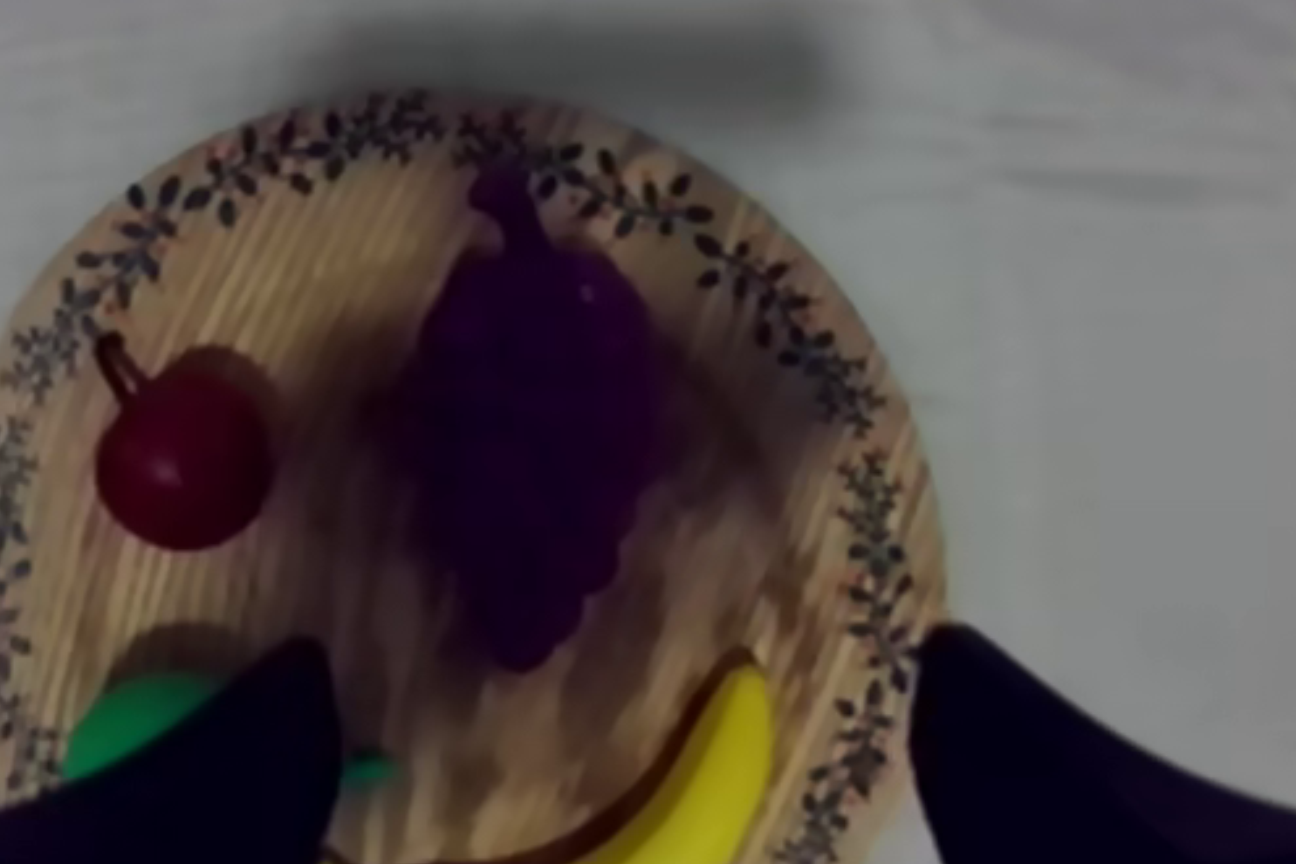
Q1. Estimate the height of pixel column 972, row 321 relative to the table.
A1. It's 0.0 centimetres up.

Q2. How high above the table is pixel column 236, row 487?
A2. Its height is 3.4 centimetres.

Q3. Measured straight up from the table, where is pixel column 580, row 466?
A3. Its height is 4.3 centimetres.

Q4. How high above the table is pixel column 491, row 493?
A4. Its height is 4.0 centimetres.

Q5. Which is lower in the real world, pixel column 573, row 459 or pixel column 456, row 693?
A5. It's pixel column 456, row 693.

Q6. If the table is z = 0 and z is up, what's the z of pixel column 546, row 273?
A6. It's 4.0 centimetres up.

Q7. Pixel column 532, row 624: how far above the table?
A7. It's 2.8 centimetres up.

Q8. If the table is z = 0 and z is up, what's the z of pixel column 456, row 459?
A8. It's 3.7 centimetres up.

